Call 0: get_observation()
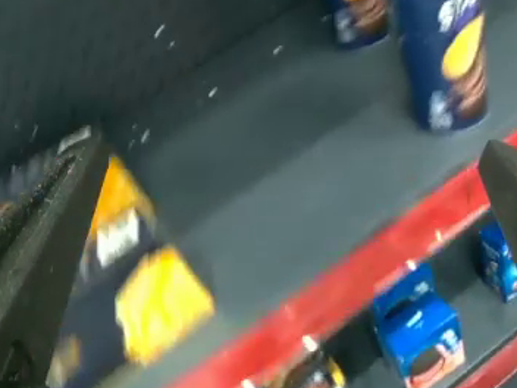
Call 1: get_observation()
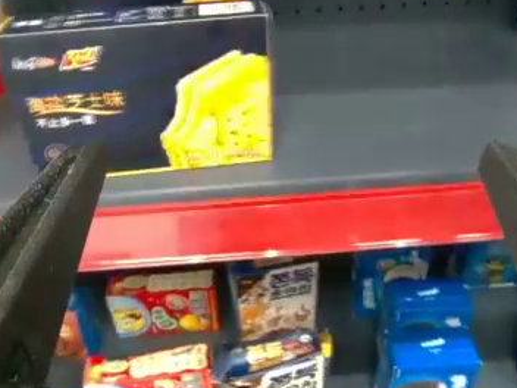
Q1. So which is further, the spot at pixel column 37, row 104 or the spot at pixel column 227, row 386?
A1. spot at pixel column 227, row 386

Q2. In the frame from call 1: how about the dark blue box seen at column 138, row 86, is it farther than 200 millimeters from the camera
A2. Yes.

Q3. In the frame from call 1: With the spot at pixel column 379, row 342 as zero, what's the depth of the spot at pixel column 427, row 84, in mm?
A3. -180

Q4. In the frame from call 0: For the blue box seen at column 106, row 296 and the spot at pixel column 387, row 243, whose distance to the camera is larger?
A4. spot at pixel column 387, row 243

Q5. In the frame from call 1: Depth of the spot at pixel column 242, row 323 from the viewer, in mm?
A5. 638

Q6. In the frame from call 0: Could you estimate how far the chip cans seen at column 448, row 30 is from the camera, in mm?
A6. 343

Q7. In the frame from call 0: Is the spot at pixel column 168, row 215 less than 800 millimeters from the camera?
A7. Yes.

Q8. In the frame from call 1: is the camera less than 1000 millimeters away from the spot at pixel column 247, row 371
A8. Yes.

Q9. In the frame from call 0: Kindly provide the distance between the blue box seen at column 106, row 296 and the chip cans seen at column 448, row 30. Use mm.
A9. 306

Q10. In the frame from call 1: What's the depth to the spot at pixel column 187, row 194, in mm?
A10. 315

